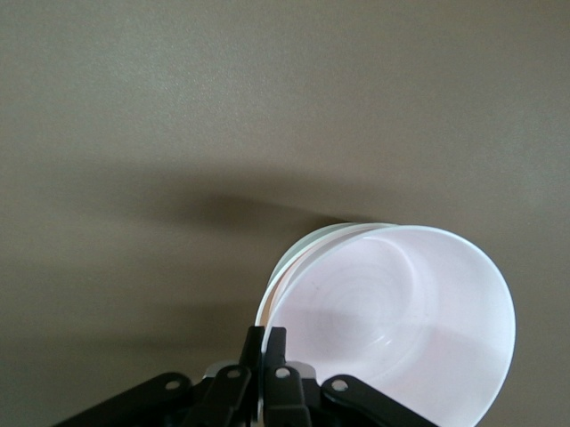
The distance from the white bowl at <307, 244> to pixel <352, 124> is 8 centimetres.
The distance from the camera to the white bowl at <307, 244> comes out to 18 centimetres.
The range from the camera to pixel <6, 161> is 17 centimetres.
Pixel <190, 340> has a depth from the camera of 21 centimetres.
Pixel <352, 124> lies at roughly 20 centimetres from the camera.
From pixel <6, 161> to pixel <49, 79> it is 5 centimetres.
Straight-line distance, pixel <398, 257> to pixel <160, 296>: 14 centimetres.
Straight-line distance, pixel <55, 158> to pixel <190, 340>: 13 centimetres.
